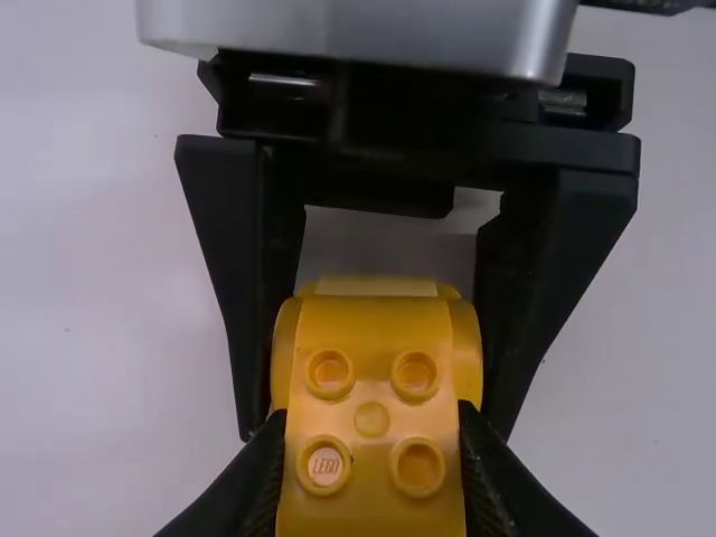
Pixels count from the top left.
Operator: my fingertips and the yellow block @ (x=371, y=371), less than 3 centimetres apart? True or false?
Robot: true
